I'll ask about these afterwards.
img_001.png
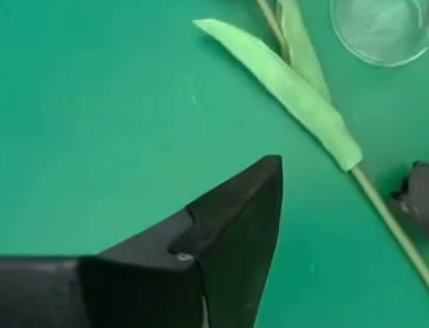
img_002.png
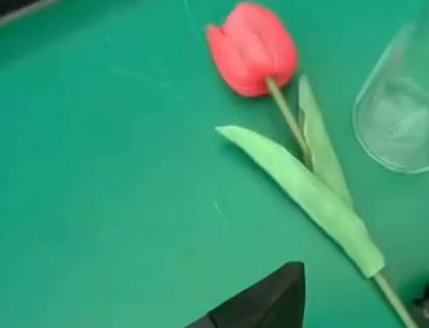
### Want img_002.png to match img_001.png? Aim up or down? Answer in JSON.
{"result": "down"}

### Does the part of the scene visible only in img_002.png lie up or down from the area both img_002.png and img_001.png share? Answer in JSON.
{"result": "up"}

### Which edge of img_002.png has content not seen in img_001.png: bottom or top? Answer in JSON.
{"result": "top"}

